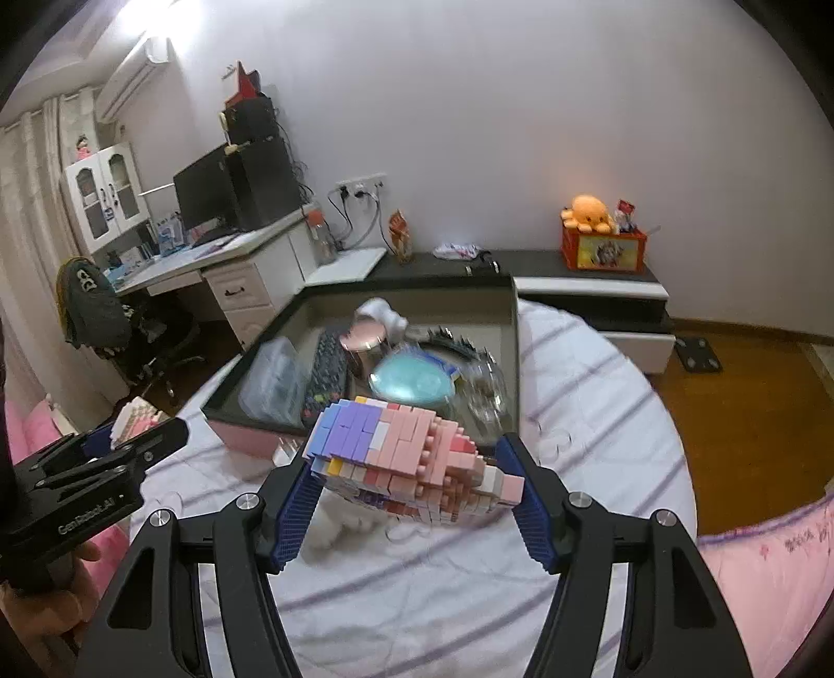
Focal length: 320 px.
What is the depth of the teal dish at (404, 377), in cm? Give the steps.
Physical size ≈ 7.2 cm
Edge pixels: (374, 371), (454, 389)
Apparent size = sqrt((454 - 374)^2 + (389 - 371)^2) = 82 px
Depth = focal length * physical size / apparent size = 320 * 7.2 / 82 = 28.1 cm
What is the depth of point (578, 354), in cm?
30.0
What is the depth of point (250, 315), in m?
1.195
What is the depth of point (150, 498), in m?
0.238
